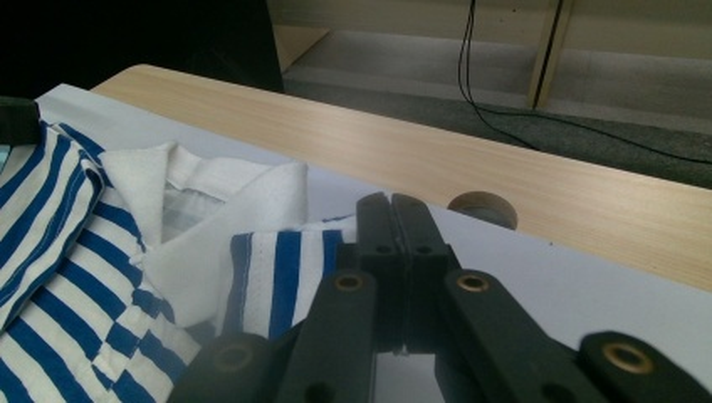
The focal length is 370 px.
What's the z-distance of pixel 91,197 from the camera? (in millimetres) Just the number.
199
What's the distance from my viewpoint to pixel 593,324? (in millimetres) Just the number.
180
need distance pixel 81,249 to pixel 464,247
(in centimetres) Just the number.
21.6
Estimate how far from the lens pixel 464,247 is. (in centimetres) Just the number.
22.1
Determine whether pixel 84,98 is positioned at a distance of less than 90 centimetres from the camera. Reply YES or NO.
YES
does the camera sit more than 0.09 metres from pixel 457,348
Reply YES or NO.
NO
